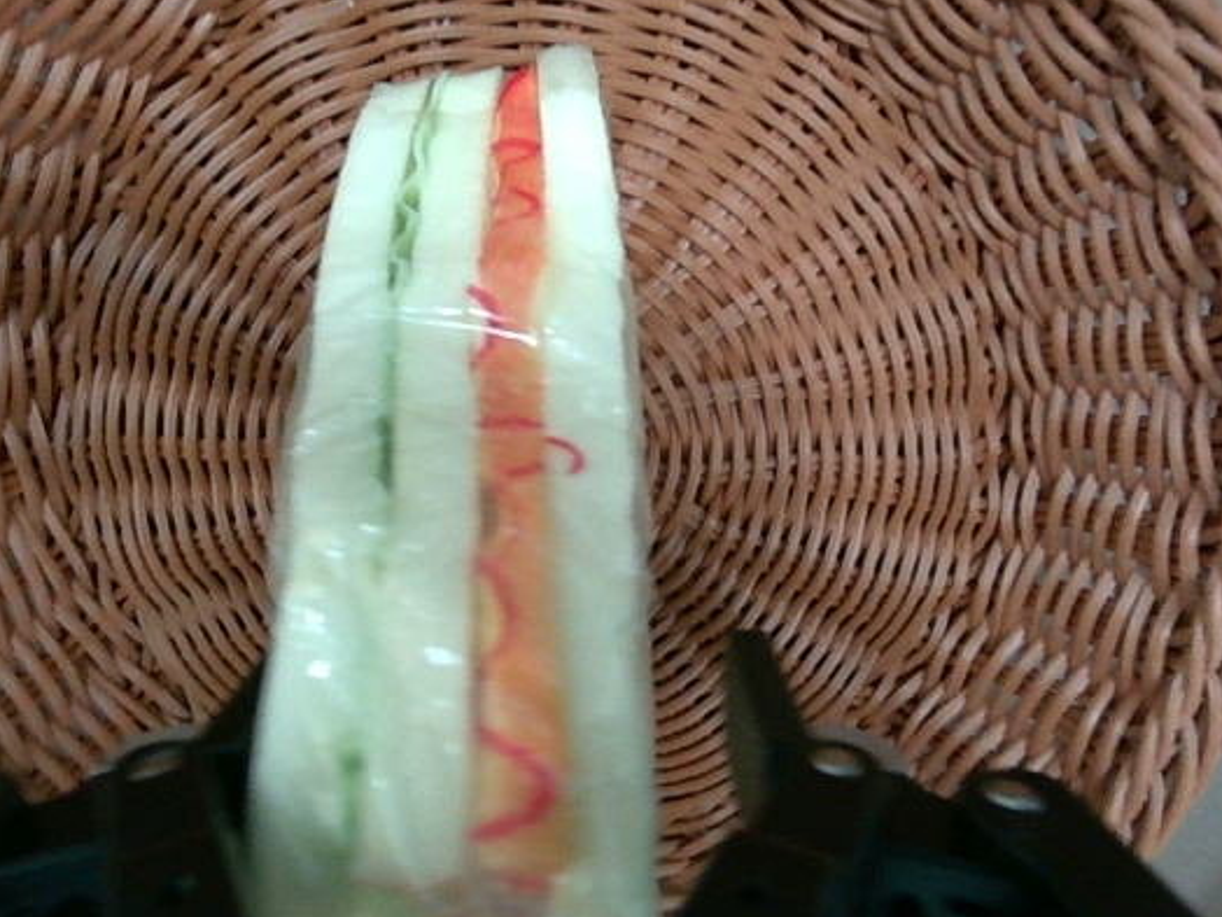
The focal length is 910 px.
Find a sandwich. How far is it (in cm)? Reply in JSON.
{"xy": [465, 549], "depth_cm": 13.2}
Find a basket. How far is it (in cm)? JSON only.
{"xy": [966, 269], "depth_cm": 20.2}
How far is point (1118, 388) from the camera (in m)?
0.184
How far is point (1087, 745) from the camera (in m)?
0.185
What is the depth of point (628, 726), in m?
0.131
